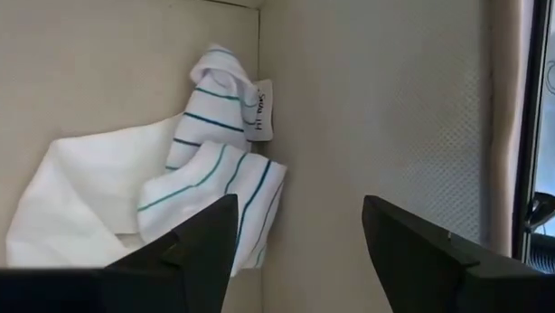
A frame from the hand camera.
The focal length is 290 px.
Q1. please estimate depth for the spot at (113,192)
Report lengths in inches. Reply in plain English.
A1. Somewhere near 9.2 inches.

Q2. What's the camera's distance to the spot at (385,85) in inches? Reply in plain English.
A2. 5.9 inches.

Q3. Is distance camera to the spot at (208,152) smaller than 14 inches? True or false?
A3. True.

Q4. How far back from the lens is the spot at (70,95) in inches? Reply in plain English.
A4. That's 8.7 inches.

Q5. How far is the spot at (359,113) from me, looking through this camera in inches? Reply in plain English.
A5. It's 6.6 inches away.

